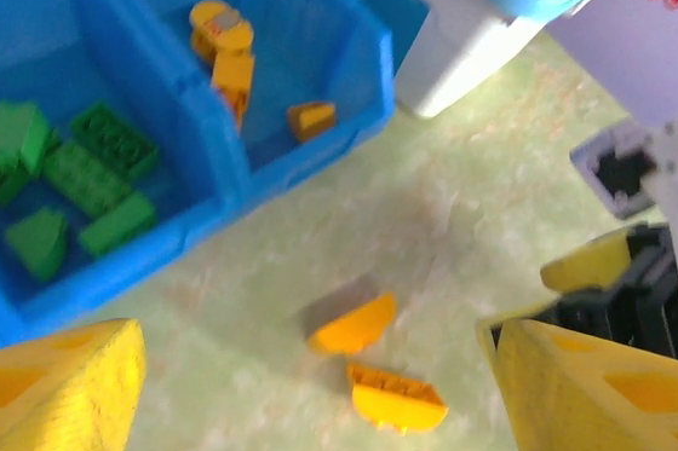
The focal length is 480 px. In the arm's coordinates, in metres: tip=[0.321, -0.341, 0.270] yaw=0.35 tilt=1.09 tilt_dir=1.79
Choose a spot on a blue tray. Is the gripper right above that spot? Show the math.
Blue tray: pixel (61, 15)
Where the gripper would land: (228, 415)
Offset right in the image ~ -0.168 m
Offset up in the image ~ 0.275 m
Image right, in the arm's axes = (cos(yaw), sin(yaw)) = (cos(0.35), sin(0.35)) = (0.939, 0.343)
Image up, in the arm's axes = (-sin(yaw), cos(yaw)) = (-0.343, 0.939)
Move = offset right * image right + offset up * image up = -0.168 * (0.939, 0.343) + 0.275 * (-0.343, 0.939) = (-0.252, 0.201) m
New position = tip + move = (0.321, -0.341) + (-0.252, 0.201) = (0.069, -0.140) m
Distance to move = sqrt((-0.252)**2 + 0.201**2) = 0.322 m
Lined up (within 0.02 m)? 0.322 >= 0.02, so no
